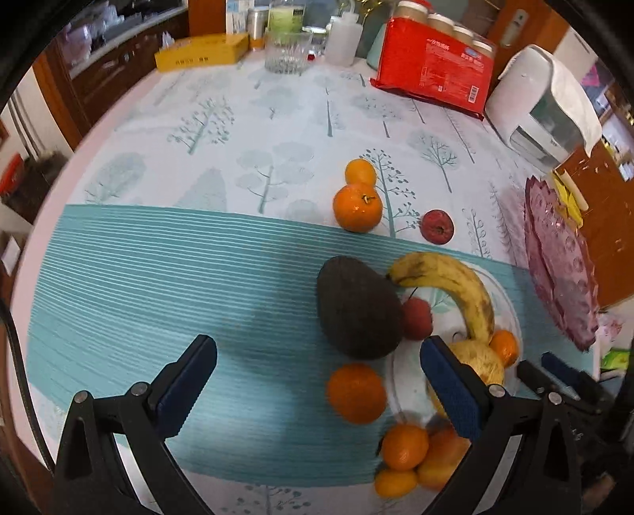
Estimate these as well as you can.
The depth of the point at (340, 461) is 150 mm.
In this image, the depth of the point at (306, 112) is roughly 282 mm.
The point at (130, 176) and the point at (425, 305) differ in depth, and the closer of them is the point at (425, 305).
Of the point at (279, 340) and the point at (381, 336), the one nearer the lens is the point at (381, 336).
